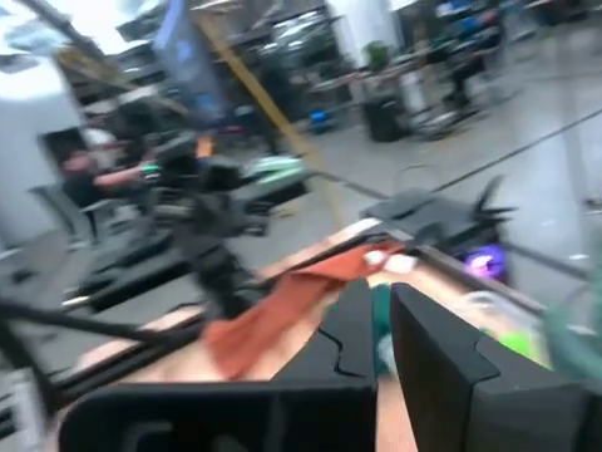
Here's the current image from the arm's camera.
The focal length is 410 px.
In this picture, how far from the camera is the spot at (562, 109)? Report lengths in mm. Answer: ~4070 mm
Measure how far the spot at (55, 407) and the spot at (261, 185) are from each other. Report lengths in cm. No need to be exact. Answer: ~69 cm
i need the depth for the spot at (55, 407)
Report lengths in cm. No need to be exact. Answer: ~78 cm
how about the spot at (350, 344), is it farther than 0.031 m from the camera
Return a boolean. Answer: True
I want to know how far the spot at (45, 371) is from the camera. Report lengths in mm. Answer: ~773 mm
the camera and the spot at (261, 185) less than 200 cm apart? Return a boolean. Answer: True
